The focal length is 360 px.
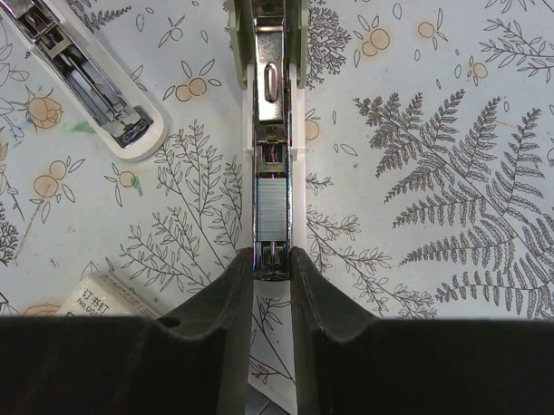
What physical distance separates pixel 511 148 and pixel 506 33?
2.35 inches

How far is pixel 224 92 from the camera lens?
0.591 ft

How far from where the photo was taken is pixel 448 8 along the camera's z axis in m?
0.18

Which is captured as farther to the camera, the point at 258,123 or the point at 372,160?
the point at 372,160

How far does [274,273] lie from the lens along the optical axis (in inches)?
5.62

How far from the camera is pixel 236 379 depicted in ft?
0.28

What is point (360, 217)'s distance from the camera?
171 mm

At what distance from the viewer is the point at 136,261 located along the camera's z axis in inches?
6.76

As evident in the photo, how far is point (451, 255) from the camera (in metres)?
0.17

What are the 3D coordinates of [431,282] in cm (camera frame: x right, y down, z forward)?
(7.2, 3.5, 16.6)

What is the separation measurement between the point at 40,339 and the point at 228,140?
15.2 centimetres

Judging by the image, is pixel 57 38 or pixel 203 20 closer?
pixel 57 38

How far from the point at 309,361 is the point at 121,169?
0.472 ft

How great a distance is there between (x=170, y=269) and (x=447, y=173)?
0.465 feet

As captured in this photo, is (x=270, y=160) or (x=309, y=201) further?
(x=309, y=201)

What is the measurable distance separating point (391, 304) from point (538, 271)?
7.1 cm

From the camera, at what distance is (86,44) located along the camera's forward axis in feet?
0.57

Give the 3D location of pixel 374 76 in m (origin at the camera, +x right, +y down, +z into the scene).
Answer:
(0.049, -0.066, 0.178)

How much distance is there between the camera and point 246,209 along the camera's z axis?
172 mm

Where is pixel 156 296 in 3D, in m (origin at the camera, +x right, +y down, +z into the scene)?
(-0.058, 0.043, 0.169)
